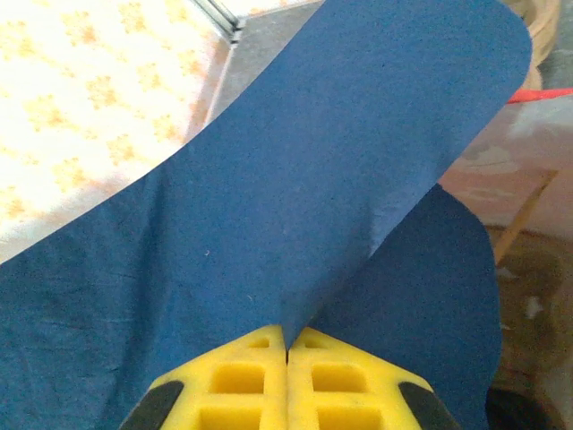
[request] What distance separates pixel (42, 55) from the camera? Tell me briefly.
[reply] I'd estimate 49.5 cm.
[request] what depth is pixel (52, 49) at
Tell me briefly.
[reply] Estimated at 50.4 cm.
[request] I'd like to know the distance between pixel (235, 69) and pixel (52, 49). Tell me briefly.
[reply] Somewhere around 28.5 cm.
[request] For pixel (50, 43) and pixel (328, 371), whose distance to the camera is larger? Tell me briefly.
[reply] Pixel (50, 43).
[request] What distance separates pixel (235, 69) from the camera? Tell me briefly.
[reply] About 64.7 cm.
